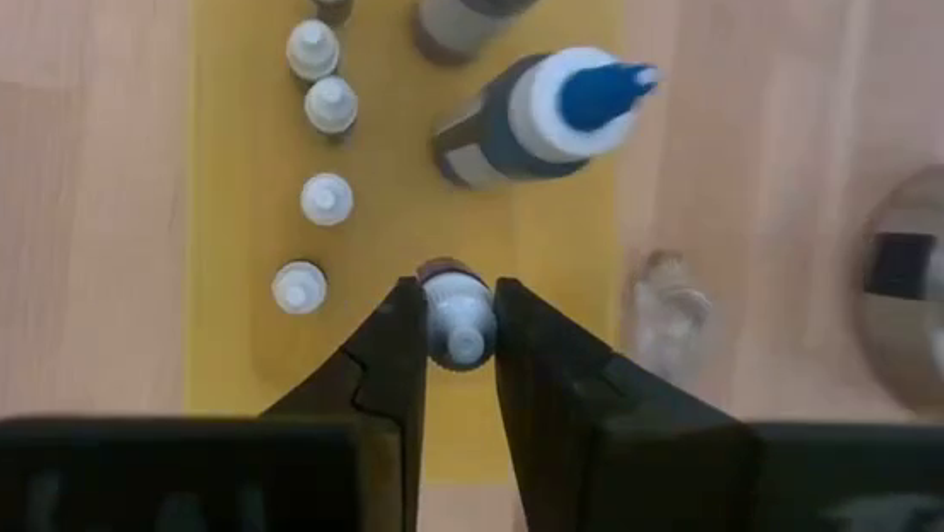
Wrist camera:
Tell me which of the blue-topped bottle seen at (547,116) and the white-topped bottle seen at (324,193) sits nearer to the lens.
blue-topped bottle
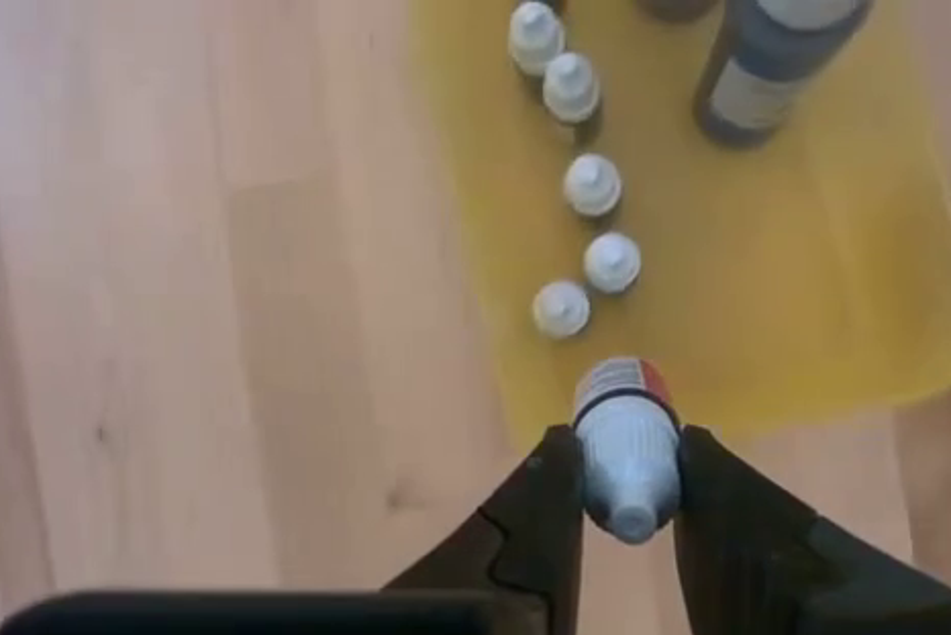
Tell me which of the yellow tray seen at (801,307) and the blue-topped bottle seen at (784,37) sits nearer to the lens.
blue-topped bottle
